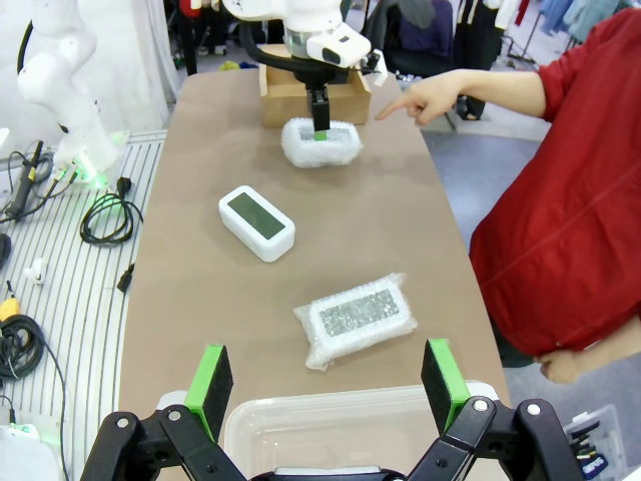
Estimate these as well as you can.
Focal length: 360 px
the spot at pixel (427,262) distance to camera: 24.5 inches.
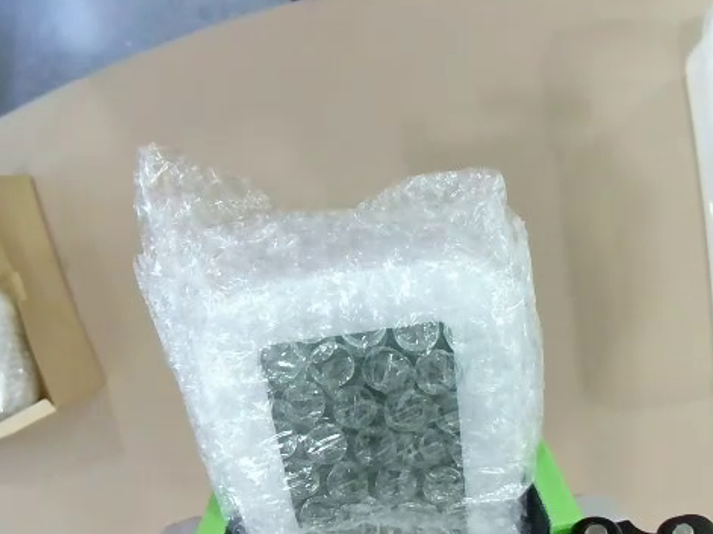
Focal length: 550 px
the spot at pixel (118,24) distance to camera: 57.6 inches.
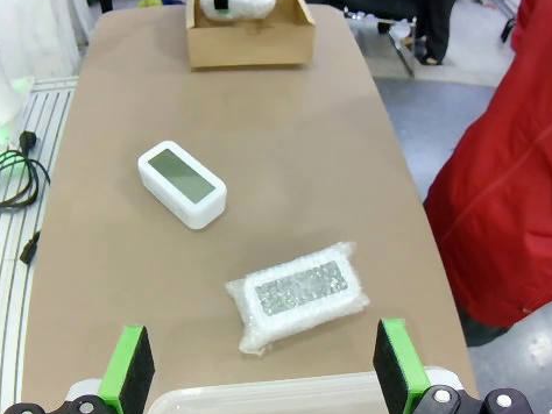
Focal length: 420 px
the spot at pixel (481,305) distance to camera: 28.2 inches.
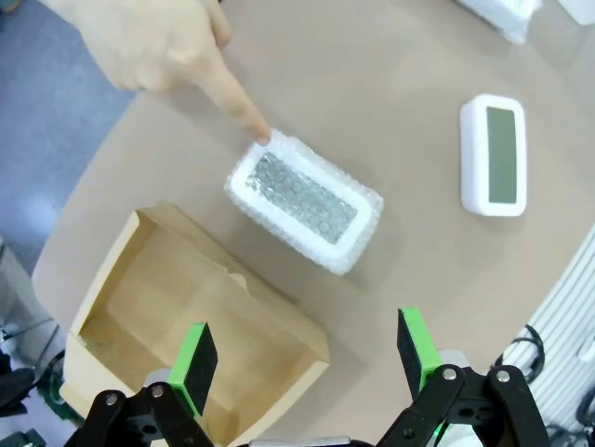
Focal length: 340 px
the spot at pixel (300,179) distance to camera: 12.6 inches.
